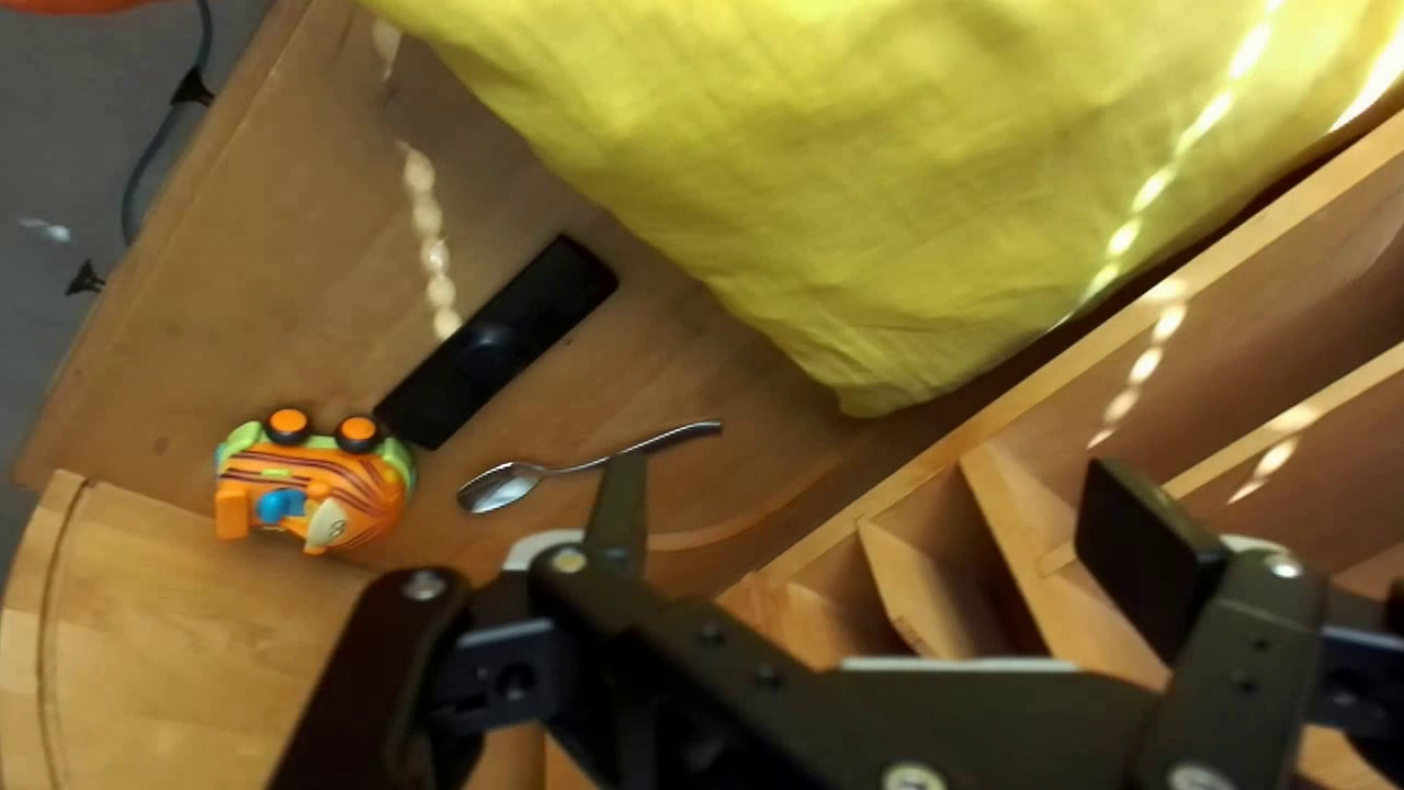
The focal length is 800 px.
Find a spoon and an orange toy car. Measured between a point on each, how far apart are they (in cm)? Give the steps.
Spoon: at (505, 484), depth ≈ 61.4 cm
Orange toy car: at (314, 486), depth ≈ 53.0 cm
Gap across the image ≈ 10.5 cm
Depth gap = 61.4 - 53.0 = 8.4 cm
Total distance = sqrt(gap across the image^2 + depth gap^2) = sqrt(10.5^2 + 8.4^2) = 13.4 cm
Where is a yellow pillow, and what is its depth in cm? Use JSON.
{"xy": [908, 166], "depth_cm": 36.3}
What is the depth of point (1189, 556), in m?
0.125
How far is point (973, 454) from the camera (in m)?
0.425
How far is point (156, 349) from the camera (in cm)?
50.0
